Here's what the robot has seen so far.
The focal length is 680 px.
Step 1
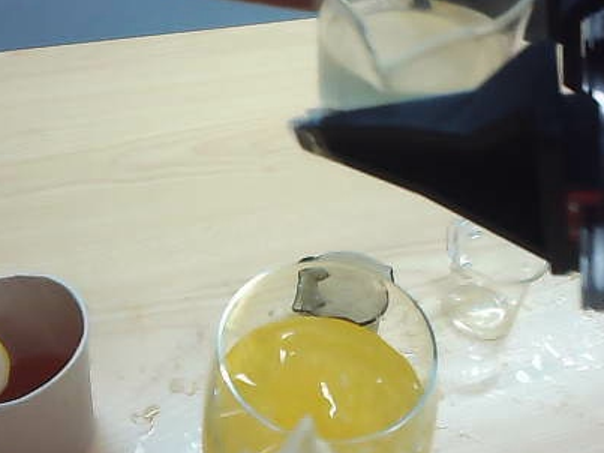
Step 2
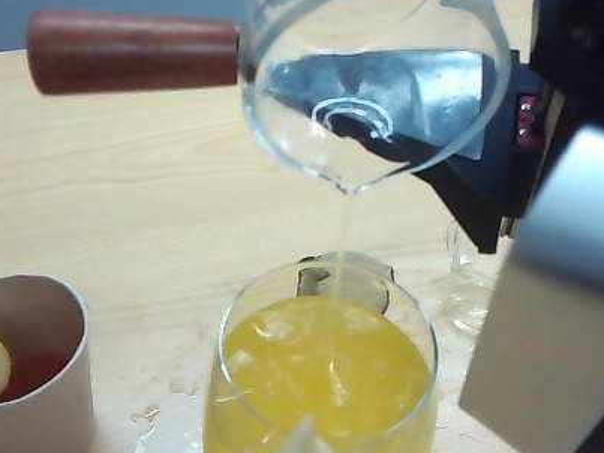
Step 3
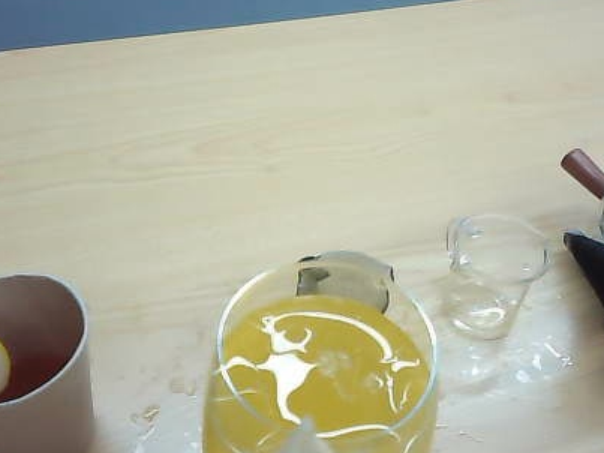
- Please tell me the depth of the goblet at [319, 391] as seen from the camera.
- 20.5cm
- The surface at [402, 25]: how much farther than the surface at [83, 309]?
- 40.9cm
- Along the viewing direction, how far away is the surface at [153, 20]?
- 185.6cm
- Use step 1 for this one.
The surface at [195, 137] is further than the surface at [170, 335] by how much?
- 14.7cm
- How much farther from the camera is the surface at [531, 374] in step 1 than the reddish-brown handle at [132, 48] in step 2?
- 27.9cm
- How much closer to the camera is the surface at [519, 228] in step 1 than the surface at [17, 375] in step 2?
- 18.3cm
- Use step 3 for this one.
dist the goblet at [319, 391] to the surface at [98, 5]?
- 178.0cm
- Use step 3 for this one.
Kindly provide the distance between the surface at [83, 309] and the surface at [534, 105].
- 47.9cm
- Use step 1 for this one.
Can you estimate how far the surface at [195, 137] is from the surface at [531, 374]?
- 33.1cm
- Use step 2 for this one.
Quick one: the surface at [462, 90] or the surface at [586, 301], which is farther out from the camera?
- The surface at [462, 90]
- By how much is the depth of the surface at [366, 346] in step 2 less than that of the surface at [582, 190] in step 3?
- 35.6cm
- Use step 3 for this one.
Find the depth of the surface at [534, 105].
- 64.7cm
